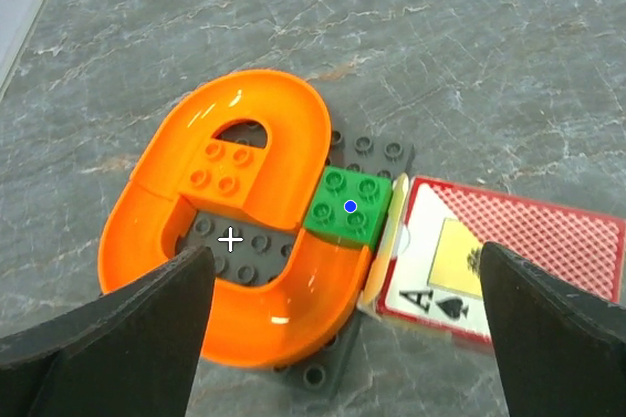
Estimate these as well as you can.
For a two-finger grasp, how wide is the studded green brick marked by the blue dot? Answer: I'd put it at 3.3 cm.
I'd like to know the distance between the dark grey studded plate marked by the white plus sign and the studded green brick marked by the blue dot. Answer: Roughly 6.4 cm.
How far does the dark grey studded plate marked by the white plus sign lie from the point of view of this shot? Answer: I'd estimate 23.1 cm.
